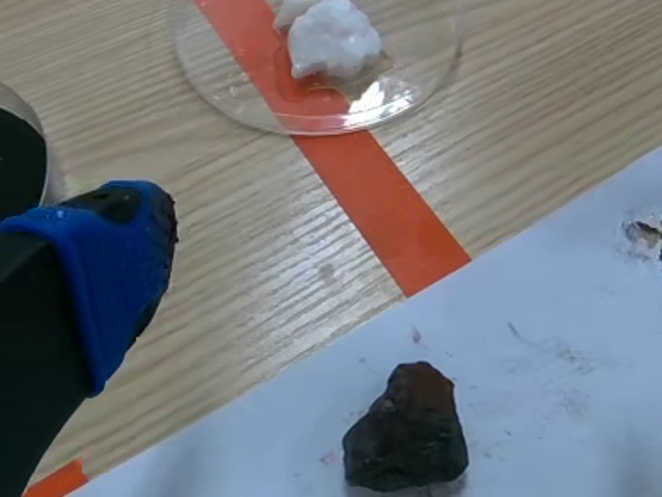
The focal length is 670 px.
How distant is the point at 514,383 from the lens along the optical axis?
0.503 ft

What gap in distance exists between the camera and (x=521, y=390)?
0.500ft

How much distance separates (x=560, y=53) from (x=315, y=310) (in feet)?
0.377

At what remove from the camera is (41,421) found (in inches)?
3.50

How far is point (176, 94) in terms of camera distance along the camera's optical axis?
0.199 m

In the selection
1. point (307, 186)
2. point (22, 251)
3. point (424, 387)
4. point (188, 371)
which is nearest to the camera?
point (22, 251)

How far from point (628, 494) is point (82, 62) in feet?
0.621

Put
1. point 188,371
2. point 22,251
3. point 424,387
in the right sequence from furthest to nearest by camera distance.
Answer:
point 188,371 → point 424,387 → point 22,251

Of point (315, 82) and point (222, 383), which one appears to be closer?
point (222, 383)

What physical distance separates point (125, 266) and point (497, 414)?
9.2 centimetres

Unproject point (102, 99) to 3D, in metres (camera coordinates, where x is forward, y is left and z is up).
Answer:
(0.199, 0.067, 0.044)

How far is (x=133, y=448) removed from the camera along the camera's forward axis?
14.9 centimetres

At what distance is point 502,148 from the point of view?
7.35 inches

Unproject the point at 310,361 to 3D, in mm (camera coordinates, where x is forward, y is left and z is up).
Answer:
(157, 5, -26)

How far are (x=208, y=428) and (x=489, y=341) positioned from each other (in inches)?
2.64

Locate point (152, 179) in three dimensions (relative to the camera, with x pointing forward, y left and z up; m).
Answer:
(0.184, 0.049, 0.019)

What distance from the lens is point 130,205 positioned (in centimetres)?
9.7

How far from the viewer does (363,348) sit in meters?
0.159

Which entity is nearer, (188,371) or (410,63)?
(188,371)

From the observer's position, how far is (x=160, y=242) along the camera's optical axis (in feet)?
0.340

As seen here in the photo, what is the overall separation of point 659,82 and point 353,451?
0.483 ft

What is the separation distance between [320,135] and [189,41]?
56 millimetres

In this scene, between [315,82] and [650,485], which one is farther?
[315,82]
